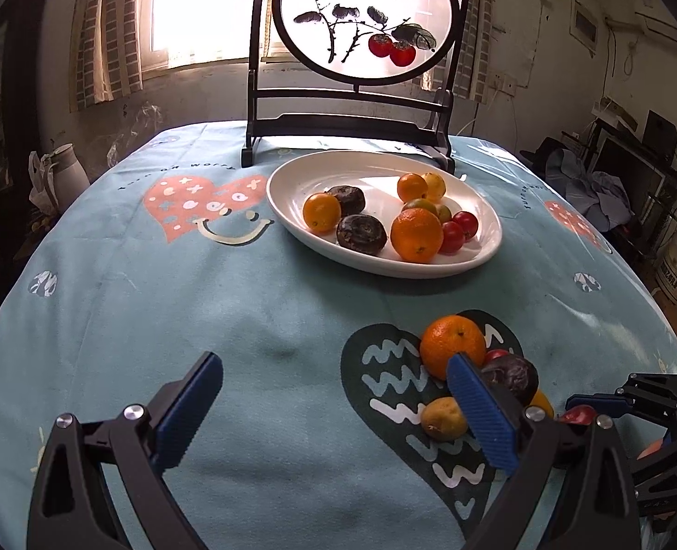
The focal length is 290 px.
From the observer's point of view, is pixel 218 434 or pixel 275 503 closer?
pixel 275 503

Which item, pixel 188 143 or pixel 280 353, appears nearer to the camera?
pixel 280 353

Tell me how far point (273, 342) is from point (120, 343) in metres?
0.11

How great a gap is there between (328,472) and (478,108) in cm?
132.5

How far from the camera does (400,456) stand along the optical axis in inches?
5.27

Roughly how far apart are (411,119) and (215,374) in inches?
47.26

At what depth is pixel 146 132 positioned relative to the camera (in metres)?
0.75

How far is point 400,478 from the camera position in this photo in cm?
12.4

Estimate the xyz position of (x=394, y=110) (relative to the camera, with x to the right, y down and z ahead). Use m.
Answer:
(0.227, -0.660, 0.991)

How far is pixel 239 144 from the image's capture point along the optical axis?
17.53 inches

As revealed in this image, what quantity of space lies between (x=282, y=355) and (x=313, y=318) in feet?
0.12

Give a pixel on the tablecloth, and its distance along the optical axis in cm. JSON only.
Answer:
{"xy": [241, 313], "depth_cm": 19.1}

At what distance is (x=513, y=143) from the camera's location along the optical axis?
1.08 m

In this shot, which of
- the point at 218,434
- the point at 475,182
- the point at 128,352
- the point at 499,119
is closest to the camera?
the point at 218,434

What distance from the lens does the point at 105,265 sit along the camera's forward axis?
0.19 m

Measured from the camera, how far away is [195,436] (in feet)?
0.41

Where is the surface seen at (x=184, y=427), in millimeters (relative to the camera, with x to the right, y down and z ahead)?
(-50, 49, 73)

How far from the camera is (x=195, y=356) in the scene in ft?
0.53
